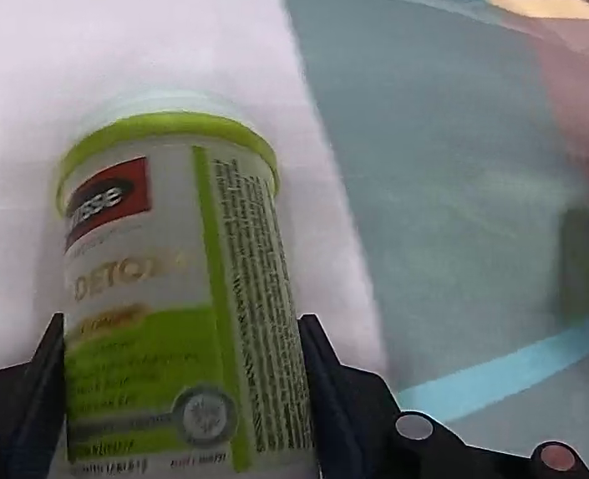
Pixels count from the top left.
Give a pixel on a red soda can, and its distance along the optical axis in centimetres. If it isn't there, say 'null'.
null
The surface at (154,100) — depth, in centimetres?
16.5
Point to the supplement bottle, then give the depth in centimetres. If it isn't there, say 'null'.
(189,328), 9.2 centimetres
